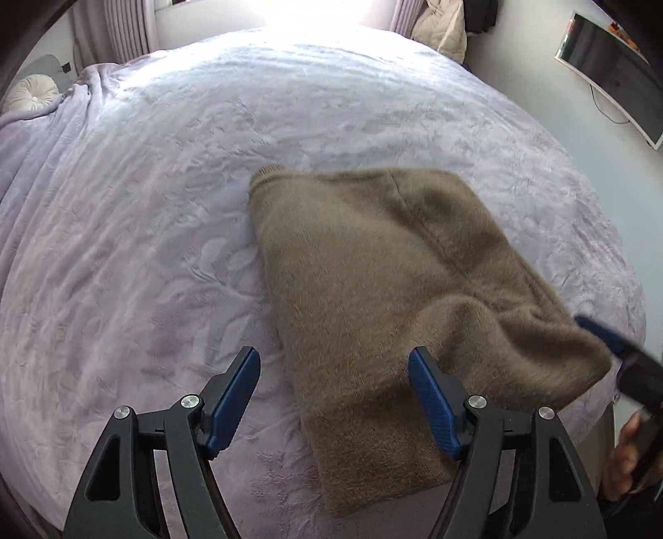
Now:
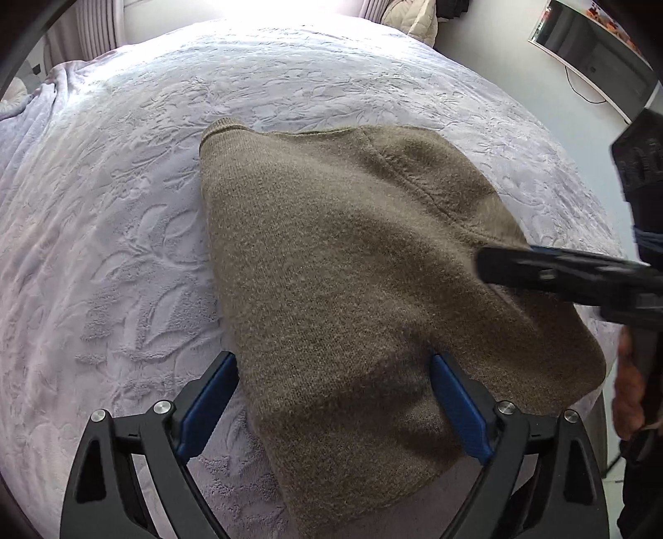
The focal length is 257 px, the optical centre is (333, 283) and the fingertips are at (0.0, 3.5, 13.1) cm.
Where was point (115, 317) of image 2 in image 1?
[182, 335]
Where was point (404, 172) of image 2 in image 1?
[423, 221]
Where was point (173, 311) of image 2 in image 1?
[240, 335]
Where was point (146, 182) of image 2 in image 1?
[203, 211]
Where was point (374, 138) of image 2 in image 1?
[400, 183]
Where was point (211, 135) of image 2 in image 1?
[257, 187]
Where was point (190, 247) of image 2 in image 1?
[253, 280]
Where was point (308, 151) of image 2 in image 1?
[343, 196]
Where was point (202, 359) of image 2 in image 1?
[267, 375]
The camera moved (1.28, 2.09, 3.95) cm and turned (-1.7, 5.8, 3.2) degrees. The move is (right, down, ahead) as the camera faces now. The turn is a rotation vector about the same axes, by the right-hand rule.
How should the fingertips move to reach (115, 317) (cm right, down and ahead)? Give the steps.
In image 1: (182, 335)
Lens distortion: too large to triangulate
Depth ≈ 12.5 cm
Right of the camera ≈ -14.7 cm
Down from the camera ≈ 2.3 cm
From the fingertips = (right, down, depth) - fingertips = (-14.7, 2.3, 12.5) - (0.0, 3.5, 13.1) = (-14.7, -1.2, -0.6) cm
Is that point where the fingertips would close? no
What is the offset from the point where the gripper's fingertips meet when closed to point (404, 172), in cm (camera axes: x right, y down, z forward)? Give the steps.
In image 1: (423, 221)
Lens distortion: too large to triangulate
Depth ≈ 17.3 cm
Right of the camera ≈ 5.3 cm
Down from the camera ≈ -8.2 cm
From the fingertips = (right, down, depth) - fingertips = (5.3, -8.2, 17.3) - (0.0, 3.5, 13.1) = (5.3, -11.7, 4.2) cm
Is that point where the fingertips would close? no
